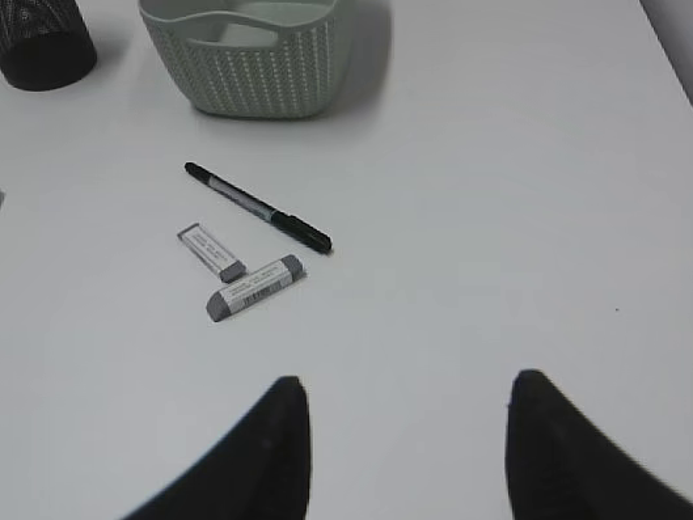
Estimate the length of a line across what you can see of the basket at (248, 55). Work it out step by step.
Real size ≈ 13.9 cm
Edges: (161, 58), (349, 58)
Apparent size = 349 − 161 = 188 px
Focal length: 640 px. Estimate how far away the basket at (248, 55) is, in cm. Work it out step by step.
Distance from the camera = focal length × real size / apparent size = 640 × 13.9 / 188 = 47.3 cm
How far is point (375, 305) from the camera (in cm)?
41.4
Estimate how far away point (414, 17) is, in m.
0.620
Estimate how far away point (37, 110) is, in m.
0.530
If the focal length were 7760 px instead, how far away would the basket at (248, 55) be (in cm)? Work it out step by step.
Distance from the camera = focal length × real size / apparent size = 7760 × 13.9 / 188 = 573.7 cm
